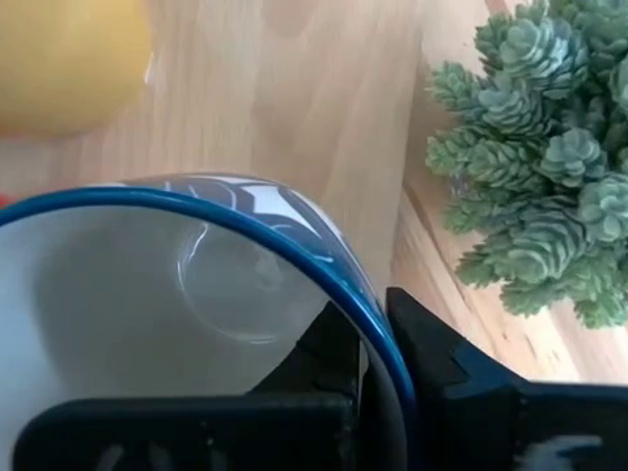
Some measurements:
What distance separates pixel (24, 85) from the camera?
about 0.088 meters
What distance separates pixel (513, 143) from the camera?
about 0.152 meters
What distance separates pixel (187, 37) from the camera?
about 0.179 meters
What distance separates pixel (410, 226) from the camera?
about 0.250 meters
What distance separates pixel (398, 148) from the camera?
about 0.197 meters
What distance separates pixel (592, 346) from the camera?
about 0.282 meters
